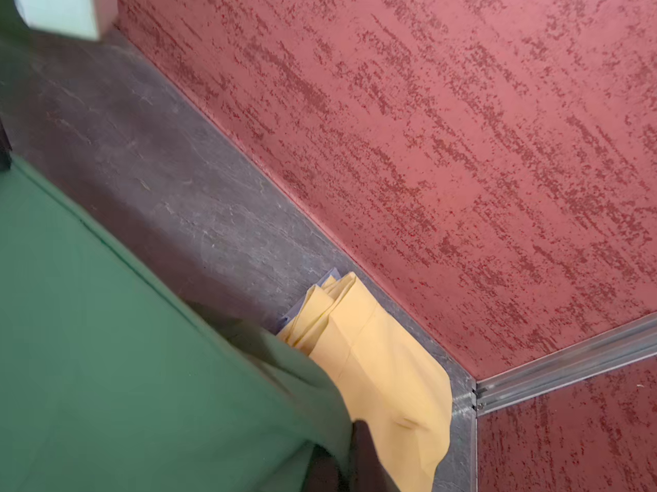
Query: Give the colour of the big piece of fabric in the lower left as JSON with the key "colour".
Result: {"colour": "green"}
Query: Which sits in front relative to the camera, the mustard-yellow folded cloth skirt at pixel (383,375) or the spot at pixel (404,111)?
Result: the mustard-yellow folded cloth skirt at pixel (383,375)
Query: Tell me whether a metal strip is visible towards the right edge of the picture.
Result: Yes, there is one.
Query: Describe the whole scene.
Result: A large piece of green fabric fills the lower left, with a folded yellow cloth beside it on a dark grey, scuffed surface. Behind them is a mottled red panel, with a silvery metal strip running in from the right edge. Part of a blurry, pale object shows at the top left.
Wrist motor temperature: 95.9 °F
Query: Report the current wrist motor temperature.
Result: 95.9 °F
